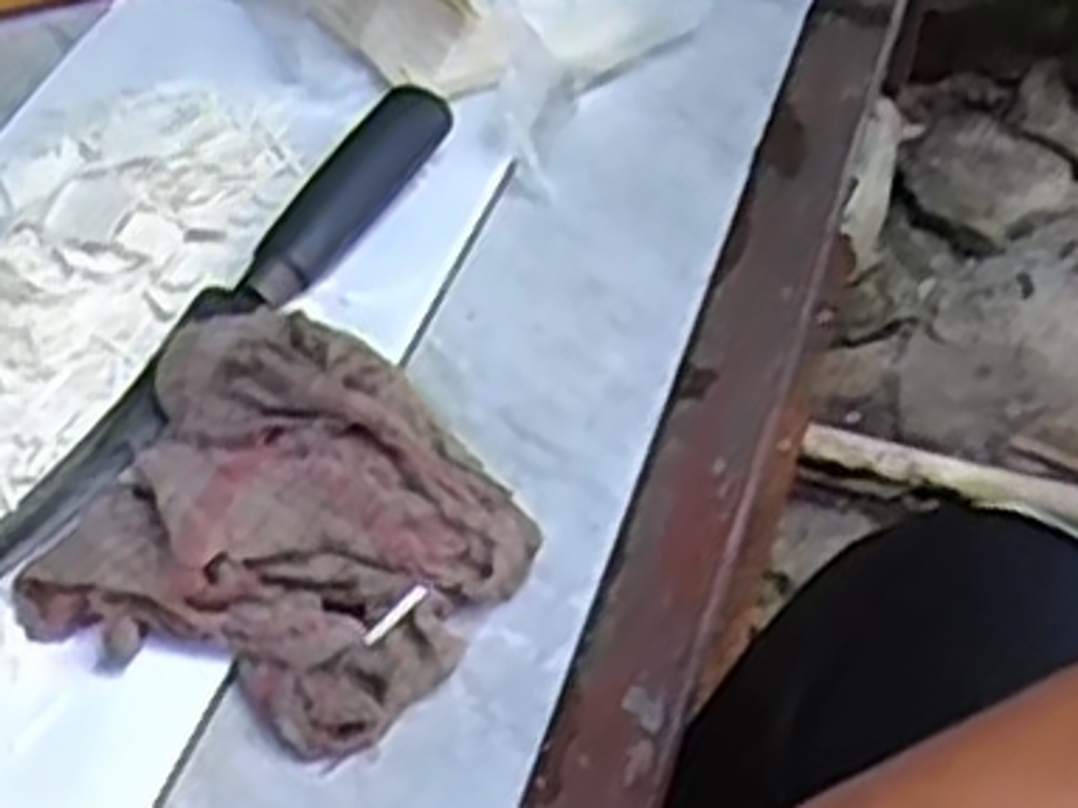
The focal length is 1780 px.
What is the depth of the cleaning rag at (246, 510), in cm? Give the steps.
Edges: (328, 325), (104, 663)
True size ≈ 11.9 cm
Size in pixels = √((328 − 104)² + (663 − 325)²) = 405 px
Distance from the camera = focal length × true size ÷ size in pixels = 1780 × 11.9 ÷ 405 = 52.3 cm
